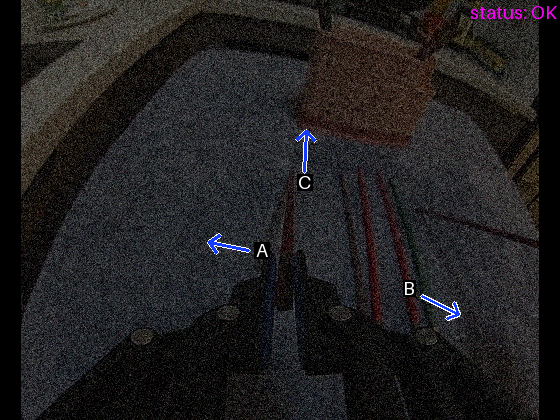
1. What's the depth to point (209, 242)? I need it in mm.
In camera coordinates, point (209, 242) has a depth of 253 millimetres.
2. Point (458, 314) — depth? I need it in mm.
Point (458, 314) lies at roughly 242 millimetres from the camera.
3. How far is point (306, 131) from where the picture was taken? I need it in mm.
Along the camera's viewing axis, point (306, 131) is 381 millimetres out.
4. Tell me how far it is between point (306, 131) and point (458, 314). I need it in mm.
Going straight from point (306, 131) to point (458, 314) covers 305 millimetres.
